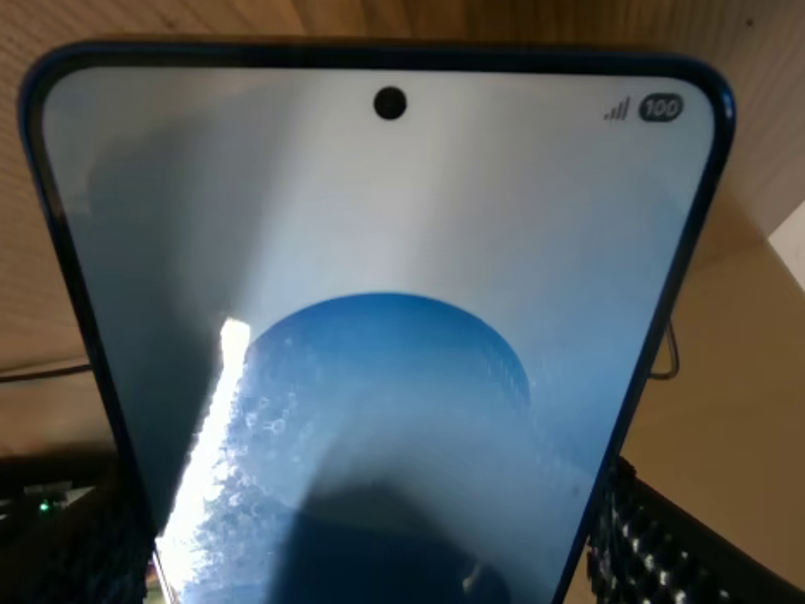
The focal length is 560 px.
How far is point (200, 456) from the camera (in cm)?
8.1
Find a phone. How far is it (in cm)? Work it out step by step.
Location: (377, 229)
Endpoints: (81, 328), (660, 334)
Span in pixels = √((660 − 81)² + (334 − 328)²) = 579 px
Actual span ≈ 7.5 cm
Depth = focal length × actual span / span in pixels = 560 × 7.5 / 579 = 7.3 cm
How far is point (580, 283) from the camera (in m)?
0.070
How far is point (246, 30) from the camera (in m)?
0.153
